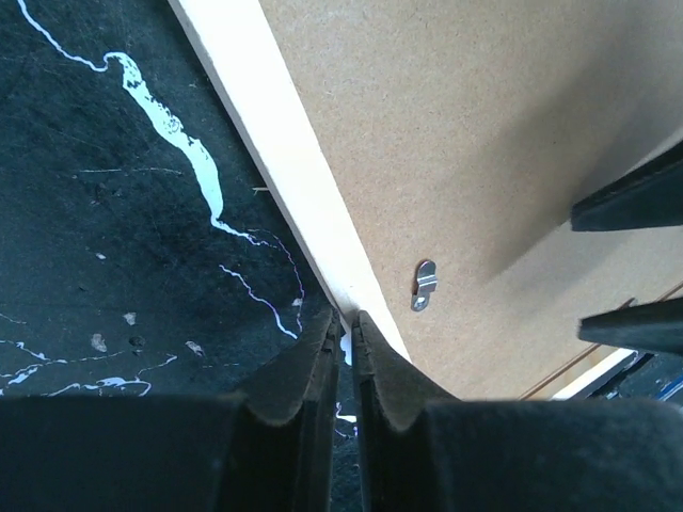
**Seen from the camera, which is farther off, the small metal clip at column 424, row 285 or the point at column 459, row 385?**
point at column 459, row 385

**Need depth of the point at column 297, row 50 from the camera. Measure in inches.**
4.4

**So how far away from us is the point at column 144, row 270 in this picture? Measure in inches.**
5.2

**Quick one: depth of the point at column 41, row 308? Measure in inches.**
4.9

